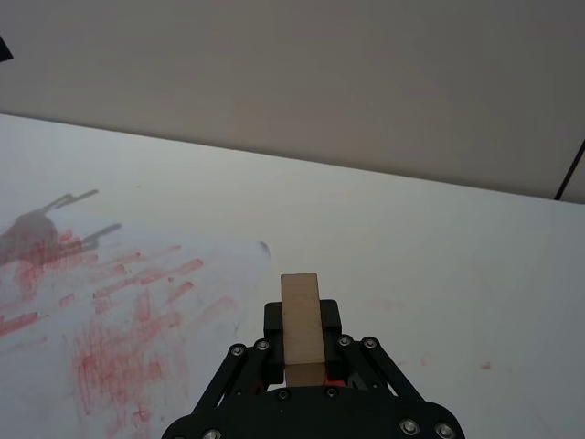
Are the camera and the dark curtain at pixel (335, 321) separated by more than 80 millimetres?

not in the image

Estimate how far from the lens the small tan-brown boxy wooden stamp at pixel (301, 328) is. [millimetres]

154

